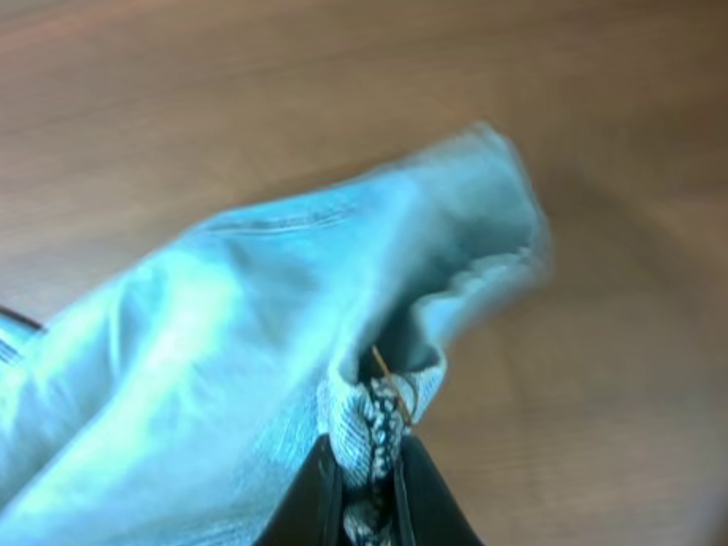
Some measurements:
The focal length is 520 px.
### If I'm looking through this camera, how far away is the point at <674, 231> in centimetres? Format: JSON
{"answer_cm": 26.6}

### Give me the range from the camera to the point at <557, 467>. (Unit: centimetres) Format: JSON
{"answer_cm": 25.1}

### How far apart, point to point, are the point at <170, 184> and the point at <674, 231> in centimetres? Format: JSON
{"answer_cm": 29.0}

### Determine whether the point at <402, 113> is located at a distance greater than 50 centimeters from the camera. Format: JSON
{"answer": false}

### Could you estimate how far the point at <170, 184> is from the camera in centimetres? Format: JSON
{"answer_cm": 31.8}

